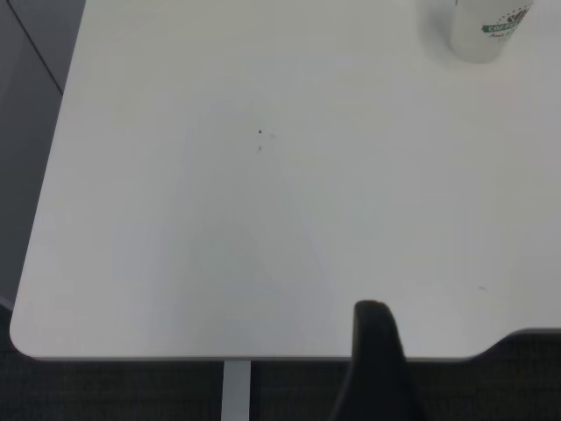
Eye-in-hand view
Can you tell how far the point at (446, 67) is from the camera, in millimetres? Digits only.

603

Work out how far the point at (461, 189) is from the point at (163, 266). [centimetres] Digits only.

30.1

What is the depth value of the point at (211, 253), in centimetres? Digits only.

51.6

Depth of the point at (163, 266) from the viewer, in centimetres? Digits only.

51.2

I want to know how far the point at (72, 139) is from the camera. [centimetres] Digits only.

58.1

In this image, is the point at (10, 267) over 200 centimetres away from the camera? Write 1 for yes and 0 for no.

0

